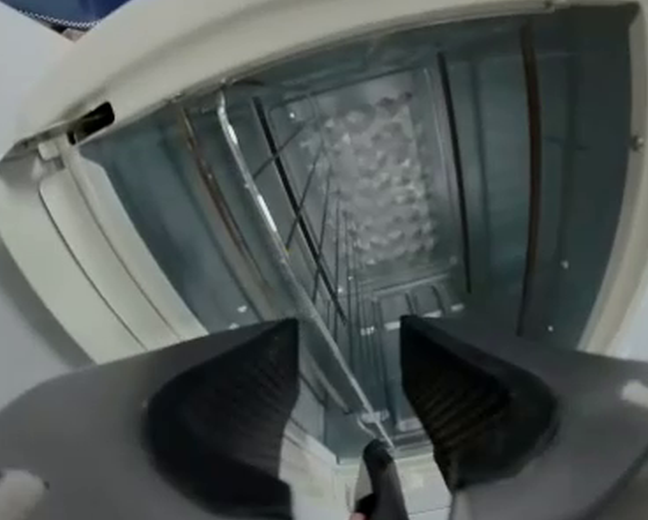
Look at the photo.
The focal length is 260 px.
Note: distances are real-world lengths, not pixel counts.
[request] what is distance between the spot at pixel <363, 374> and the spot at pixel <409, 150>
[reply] 0.277 metres
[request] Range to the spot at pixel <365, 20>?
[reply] 0.044 metres
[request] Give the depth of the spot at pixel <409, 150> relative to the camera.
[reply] 0.290 metres
